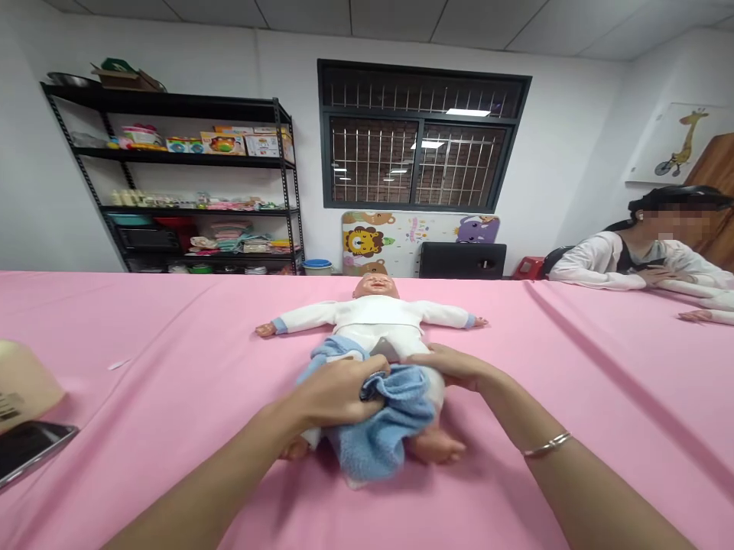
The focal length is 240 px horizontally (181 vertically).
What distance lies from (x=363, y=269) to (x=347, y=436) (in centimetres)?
223.3

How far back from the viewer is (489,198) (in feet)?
7.848

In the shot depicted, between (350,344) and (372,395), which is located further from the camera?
(350,344)

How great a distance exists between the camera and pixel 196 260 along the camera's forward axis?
2468mm

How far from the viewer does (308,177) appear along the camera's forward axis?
7.127 ft

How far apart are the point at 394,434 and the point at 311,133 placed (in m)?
2.563

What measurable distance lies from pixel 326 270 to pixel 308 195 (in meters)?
0.916

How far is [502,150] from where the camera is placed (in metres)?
2.140

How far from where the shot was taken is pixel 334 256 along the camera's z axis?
94.20 inches

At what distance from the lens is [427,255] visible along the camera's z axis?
2376mm

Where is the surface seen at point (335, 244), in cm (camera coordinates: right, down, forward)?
(-29.5, -38.7, 234.0)

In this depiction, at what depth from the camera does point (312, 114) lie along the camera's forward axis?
6.448ft

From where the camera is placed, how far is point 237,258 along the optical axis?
2371 millimetres

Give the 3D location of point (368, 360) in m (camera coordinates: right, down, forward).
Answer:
(0.002, 0.126, 0.271)

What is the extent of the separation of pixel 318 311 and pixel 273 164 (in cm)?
191.5

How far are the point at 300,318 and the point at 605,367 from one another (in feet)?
1.865

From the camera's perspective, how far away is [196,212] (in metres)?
2.203

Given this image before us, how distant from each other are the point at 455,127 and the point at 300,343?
2.839 metres

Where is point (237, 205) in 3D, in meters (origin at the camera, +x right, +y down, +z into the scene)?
(-1.091, -0.776, 2.113)
